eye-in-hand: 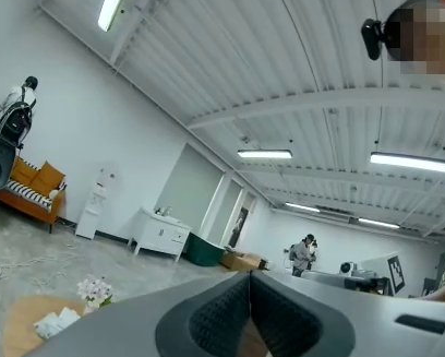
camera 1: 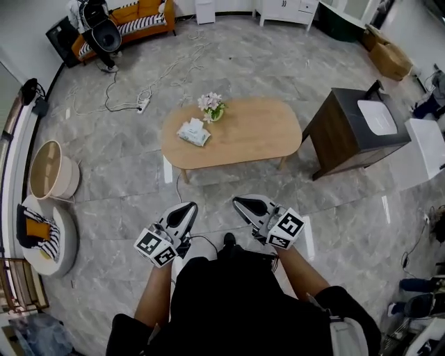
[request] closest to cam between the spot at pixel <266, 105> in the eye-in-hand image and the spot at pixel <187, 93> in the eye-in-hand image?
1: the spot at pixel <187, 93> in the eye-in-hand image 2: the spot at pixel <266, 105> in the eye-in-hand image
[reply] 2
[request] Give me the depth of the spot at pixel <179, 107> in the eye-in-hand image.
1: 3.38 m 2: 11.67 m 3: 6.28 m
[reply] 1
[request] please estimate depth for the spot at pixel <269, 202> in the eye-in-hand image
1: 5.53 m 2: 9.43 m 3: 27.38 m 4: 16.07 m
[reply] 1
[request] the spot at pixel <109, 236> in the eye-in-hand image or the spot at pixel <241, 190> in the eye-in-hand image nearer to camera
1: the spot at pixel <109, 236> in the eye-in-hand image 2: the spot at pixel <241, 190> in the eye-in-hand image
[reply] 1
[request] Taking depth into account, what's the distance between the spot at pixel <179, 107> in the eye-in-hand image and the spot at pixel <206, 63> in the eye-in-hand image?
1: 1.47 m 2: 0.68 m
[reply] 1
